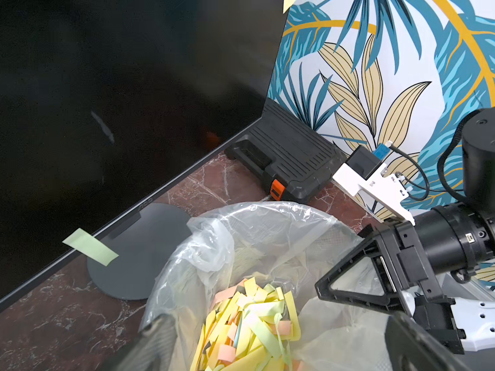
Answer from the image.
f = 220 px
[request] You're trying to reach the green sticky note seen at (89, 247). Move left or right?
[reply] left
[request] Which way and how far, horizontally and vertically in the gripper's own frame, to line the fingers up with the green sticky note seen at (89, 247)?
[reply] 233mm left, then 86mm down
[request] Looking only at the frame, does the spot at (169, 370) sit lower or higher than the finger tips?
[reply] lower
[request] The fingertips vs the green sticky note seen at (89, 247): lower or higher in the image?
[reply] lower
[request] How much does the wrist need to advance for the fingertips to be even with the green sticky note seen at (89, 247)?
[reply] approx. 153mm
